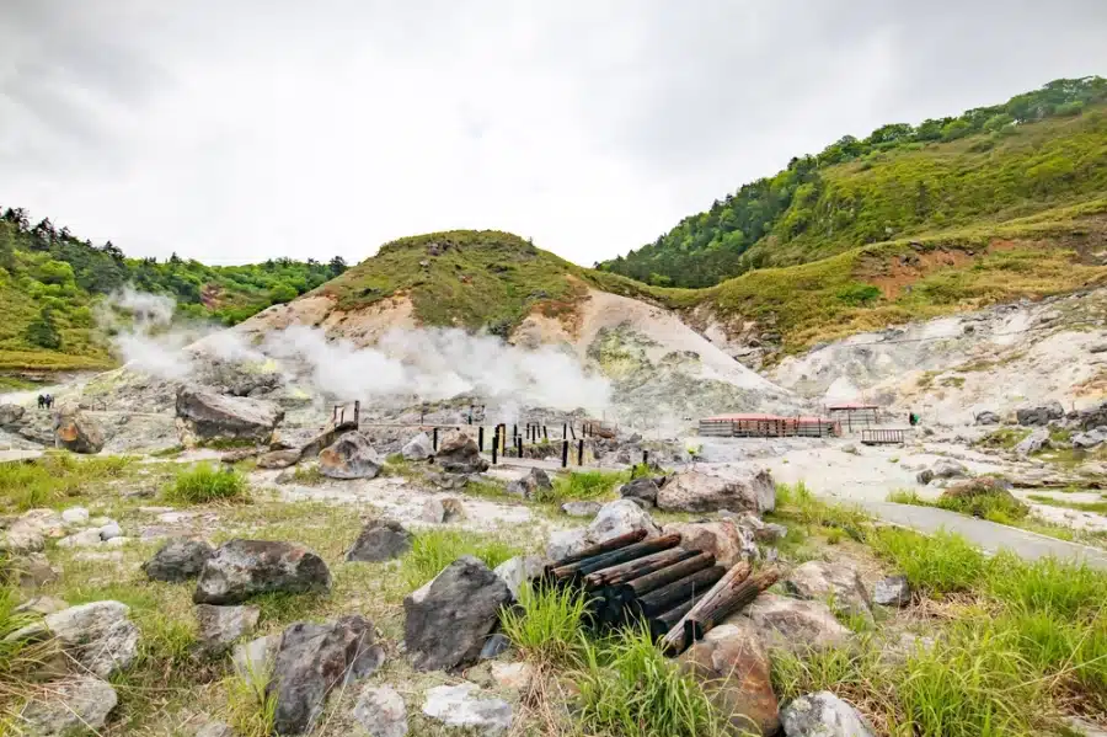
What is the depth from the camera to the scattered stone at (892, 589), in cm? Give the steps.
Edge pixels: (873, 591), (911, 591)
True span across the line of sight ≈ 36.3 cm
Span in pixels = 911 − 873 = 38 px
Focal length ≈ 490 px
Depth = focal length × true span ÷ span in pixels = 490 × 36.3 ÷ 38 = 468.1 cm
